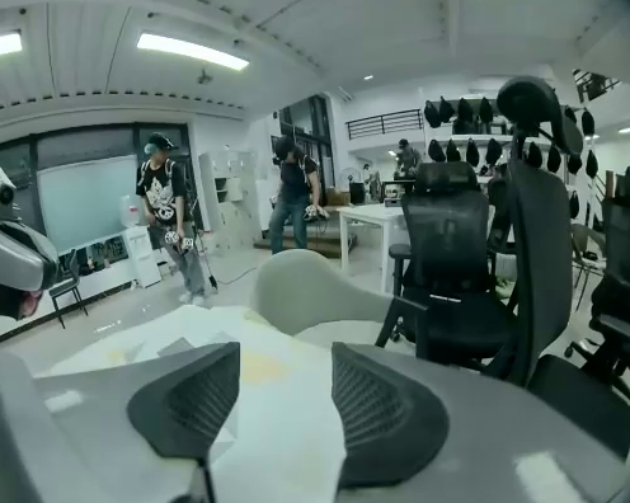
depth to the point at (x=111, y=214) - 6.3 feet
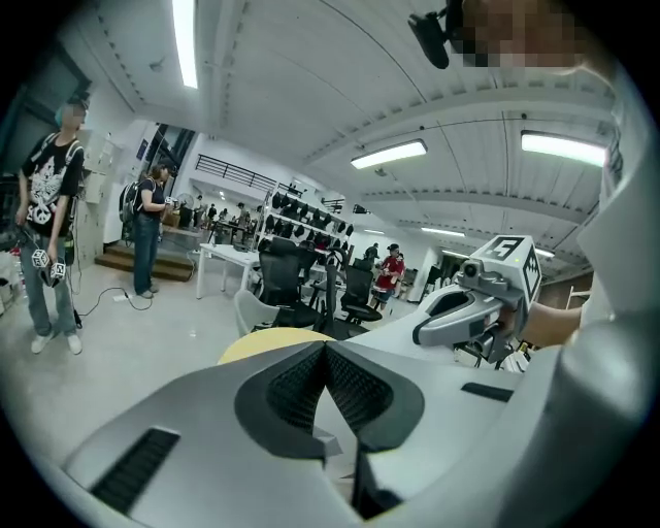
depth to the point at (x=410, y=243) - 15.7 feet
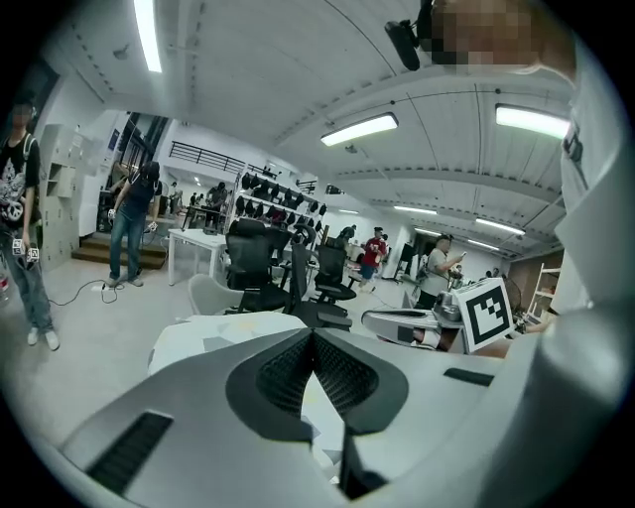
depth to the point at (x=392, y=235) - 15.6 feet
